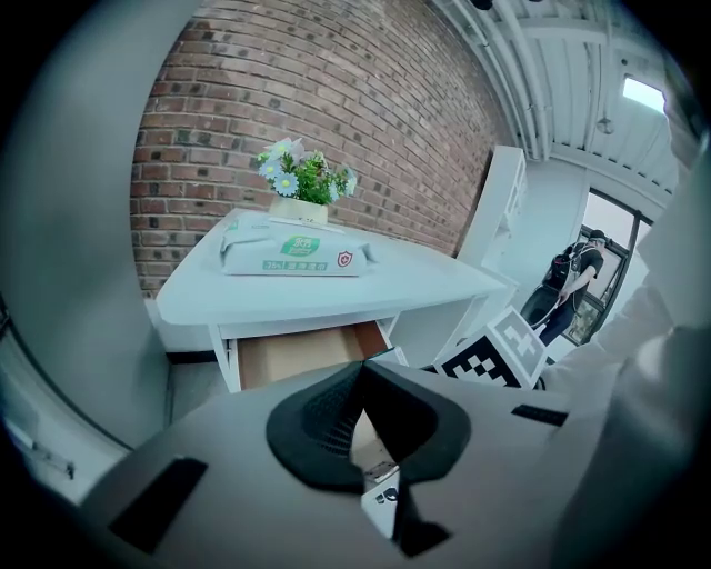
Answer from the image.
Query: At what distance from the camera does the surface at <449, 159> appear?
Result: Approx. 91.8 centimetres.
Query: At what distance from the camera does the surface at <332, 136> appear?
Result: Approx. 53.8 centimetres.
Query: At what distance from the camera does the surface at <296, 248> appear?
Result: Approx. 15.5 centimetres.
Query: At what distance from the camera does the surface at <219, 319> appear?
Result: Approx. 9.8 centimetres.
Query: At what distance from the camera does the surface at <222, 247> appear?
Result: Approx. 12.6 centimetres.
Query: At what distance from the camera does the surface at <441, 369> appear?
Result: Approx. 12.9 centimetres.
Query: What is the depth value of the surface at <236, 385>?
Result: Approx. 17.5 centimetres.
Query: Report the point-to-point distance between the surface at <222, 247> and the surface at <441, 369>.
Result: Approx. 22.3 centimetres.
